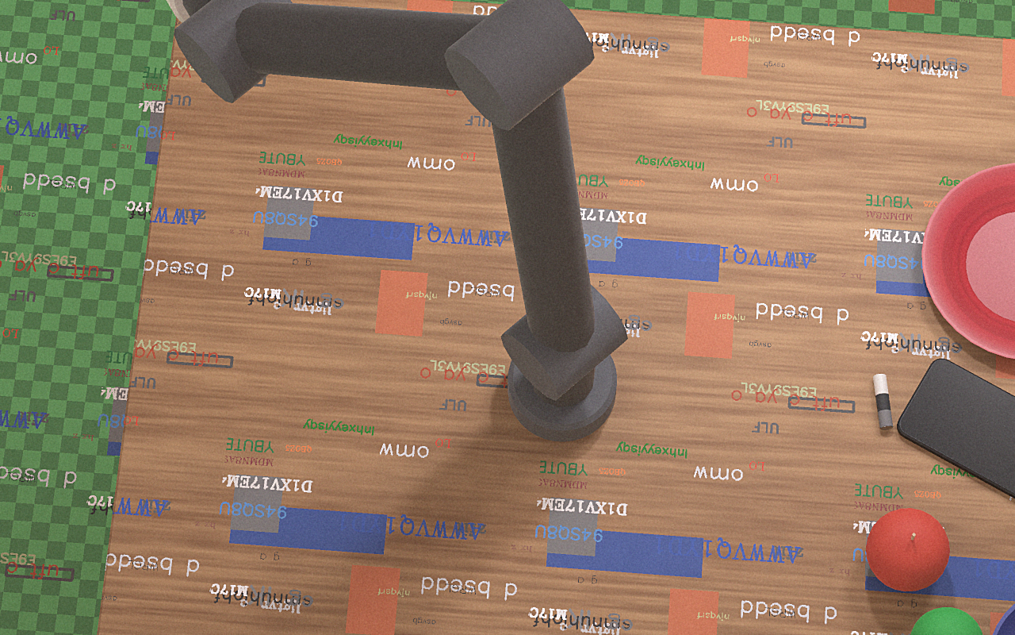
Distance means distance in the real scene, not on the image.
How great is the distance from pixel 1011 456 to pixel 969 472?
3.5 centimetres

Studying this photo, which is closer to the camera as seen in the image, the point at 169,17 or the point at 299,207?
the point at 299,207

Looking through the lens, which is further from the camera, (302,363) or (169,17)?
(169,17)

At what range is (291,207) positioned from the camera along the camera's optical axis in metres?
2.526

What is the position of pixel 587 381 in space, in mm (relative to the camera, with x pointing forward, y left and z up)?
(2399, -62, -49)

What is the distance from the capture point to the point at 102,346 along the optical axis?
3242 millimetres

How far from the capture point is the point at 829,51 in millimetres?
2576

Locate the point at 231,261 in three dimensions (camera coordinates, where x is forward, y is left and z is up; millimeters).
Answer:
(2509, 223, 45)

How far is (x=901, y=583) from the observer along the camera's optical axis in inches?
93.39

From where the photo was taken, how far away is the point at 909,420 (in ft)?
8.042

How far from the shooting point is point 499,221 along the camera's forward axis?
252.2 cm

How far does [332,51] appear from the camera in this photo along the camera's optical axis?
208.4cm

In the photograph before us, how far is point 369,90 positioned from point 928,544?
23.52 inches

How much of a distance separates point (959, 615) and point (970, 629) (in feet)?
0.044

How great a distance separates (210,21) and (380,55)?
167mm

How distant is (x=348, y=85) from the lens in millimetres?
2566

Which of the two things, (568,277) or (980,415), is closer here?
(568,277)
